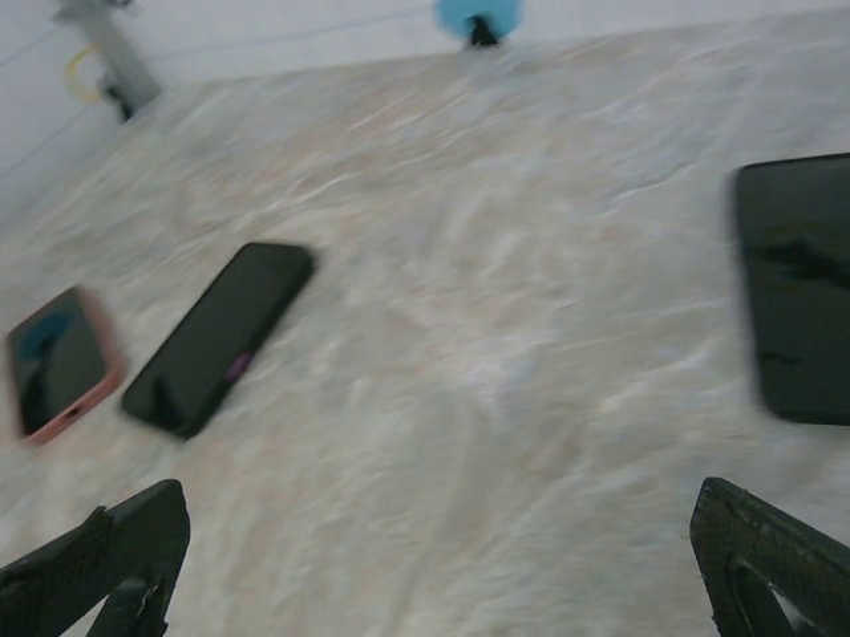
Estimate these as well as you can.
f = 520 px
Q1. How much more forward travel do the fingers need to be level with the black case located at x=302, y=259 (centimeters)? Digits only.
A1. 26.3

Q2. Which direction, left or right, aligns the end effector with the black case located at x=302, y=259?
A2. left

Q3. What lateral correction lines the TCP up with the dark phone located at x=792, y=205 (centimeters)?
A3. 17.2 right

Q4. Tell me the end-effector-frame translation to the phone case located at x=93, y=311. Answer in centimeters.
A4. 27.1 left, 9.9 down and 29.5 forward

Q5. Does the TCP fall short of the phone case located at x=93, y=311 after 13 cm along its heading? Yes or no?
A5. Yes.

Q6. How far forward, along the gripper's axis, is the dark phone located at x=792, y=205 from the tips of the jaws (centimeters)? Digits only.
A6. 18.2

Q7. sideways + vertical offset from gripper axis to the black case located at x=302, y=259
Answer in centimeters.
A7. 9.2 left and 4.5 down

